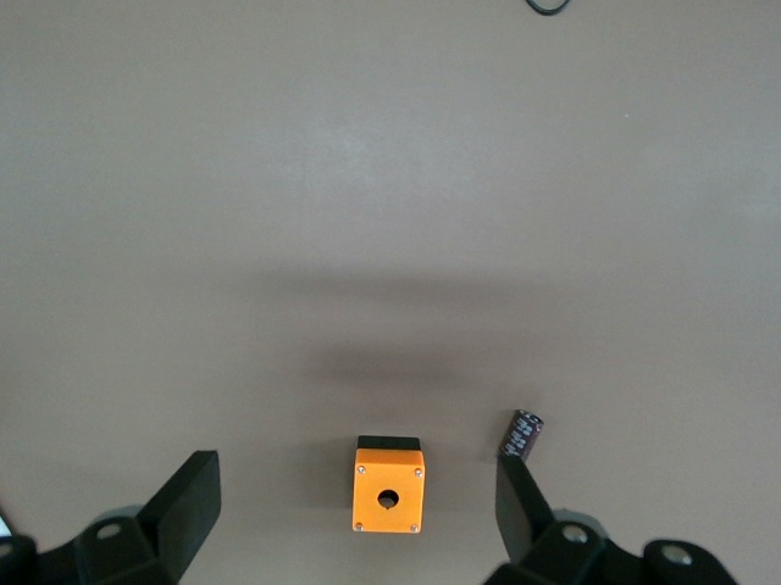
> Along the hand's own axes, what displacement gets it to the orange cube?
Right: 11 mm; down: 178 mm; forward: 303 mm.
